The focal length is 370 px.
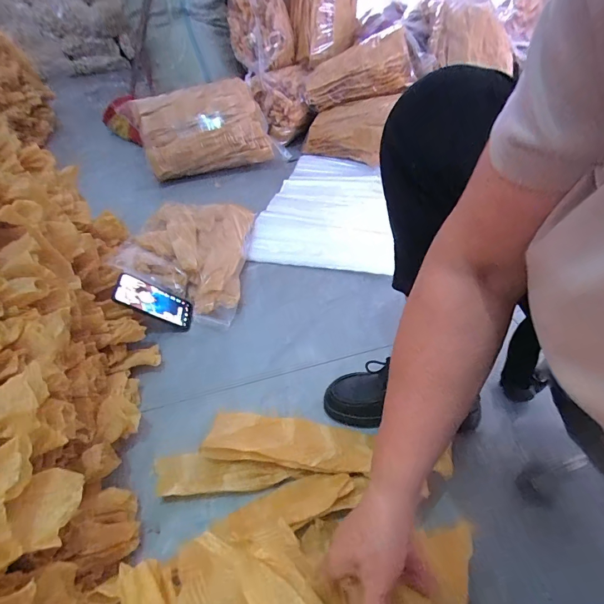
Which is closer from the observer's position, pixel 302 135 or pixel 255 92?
pixel 255 92

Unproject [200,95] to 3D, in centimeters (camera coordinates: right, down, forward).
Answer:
(-32.3, -65.8, 116.2)

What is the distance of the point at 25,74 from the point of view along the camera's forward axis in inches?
62.55

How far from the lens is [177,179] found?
1287 mm

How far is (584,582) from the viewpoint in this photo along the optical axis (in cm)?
45.4

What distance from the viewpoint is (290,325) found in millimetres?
787

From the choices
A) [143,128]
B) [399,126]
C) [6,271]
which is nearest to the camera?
[399,126]

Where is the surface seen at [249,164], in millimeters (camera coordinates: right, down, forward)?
(-186, -484, 1289)

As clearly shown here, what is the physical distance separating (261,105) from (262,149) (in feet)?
0.63

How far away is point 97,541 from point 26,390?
22.6cm

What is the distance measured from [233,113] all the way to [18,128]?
35.49 inches

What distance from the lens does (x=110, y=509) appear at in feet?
1.67

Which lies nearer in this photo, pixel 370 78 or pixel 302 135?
pixel 370 78

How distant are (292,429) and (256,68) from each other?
1276 mm

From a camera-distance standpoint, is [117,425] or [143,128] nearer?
[117,425]

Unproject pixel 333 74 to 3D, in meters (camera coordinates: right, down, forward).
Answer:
(0.114, -0.821, 1.319)

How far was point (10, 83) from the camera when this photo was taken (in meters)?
1.57

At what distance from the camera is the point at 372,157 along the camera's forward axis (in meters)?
1.22

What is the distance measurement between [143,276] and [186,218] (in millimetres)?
235

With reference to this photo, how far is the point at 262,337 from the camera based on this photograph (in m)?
0.76

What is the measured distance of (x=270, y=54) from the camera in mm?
1367

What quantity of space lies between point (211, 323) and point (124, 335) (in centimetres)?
16.8

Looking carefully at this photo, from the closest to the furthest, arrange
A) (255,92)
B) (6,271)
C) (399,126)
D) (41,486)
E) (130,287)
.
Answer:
(41,486)
(399,126)
(6,271)
(130,287)
(255,92)
